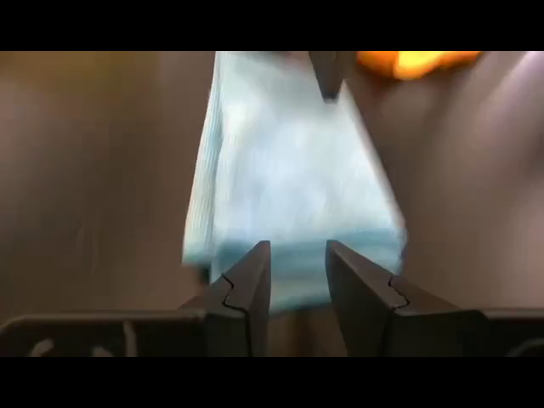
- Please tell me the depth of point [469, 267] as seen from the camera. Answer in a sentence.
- The distance between the lens and point [469, 267] is 15.2 centimeters.
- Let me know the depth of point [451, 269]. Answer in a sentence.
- Point [451, 269] appears at a camera distance of 15.0 centimeters.
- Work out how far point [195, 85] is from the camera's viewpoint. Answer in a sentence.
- The distance between the lens and point [195, 85] is 21.7 centimeters.
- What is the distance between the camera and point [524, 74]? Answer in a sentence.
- The estimated depth of point [524, 74] from the camera is 26.8 centimeters.
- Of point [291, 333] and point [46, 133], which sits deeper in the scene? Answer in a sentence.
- As for point [291, 333] and point [46, 133], the farther away is point [46, 133].
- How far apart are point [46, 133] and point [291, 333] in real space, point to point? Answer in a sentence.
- The direct distance between point [46, 133] and point [291, 333] works out to 19.7 centimeters.
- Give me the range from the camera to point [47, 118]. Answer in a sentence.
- From the viewpoint of this photo, point [47, 118] is 18.4 centimeters away.
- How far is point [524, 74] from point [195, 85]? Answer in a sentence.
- A string stretched from point [524, 74] to point [195, 85] would measure 31.4 centimeters.
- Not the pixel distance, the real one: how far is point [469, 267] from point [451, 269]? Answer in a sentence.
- Taking depth into account, point [469, 267] and point [451, 269] are 1.1 centimeters apart.
